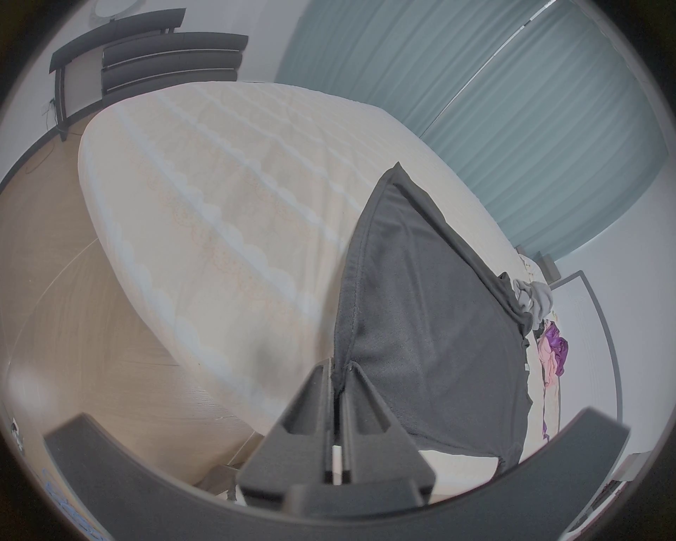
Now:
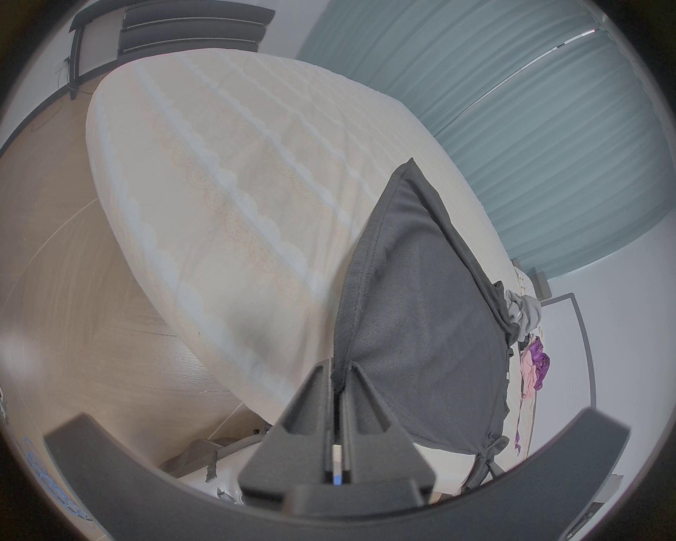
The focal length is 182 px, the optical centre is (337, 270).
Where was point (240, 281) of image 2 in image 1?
[232, 311]
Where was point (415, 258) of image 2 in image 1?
[410, 264]
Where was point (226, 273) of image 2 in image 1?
[218, 305]
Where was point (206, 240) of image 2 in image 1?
[197, 275]
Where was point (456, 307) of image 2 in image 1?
[461, 307]
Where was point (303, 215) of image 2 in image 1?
[288, 238]
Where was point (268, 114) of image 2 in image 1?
[247, 142]
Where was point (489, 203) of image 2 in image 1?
[484, 194]
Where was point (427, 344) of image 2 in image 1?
[432, 351]
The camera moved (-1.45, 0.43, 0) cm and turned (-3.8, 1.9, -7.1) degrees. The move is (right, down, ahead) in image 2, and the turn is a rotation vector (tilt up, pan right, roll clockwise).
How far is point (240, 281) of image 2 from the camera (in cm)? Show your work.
Same point in image 1: (232, 311)
Lens distortion: too large to triangulate
Estimated depth ~ 11.4 cm
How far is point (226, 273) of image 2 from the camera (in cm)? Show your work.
Same point in image 1: (218, 305)
Lens distortion: too large to triangulate
Estimated depth ~ 11.0 cm
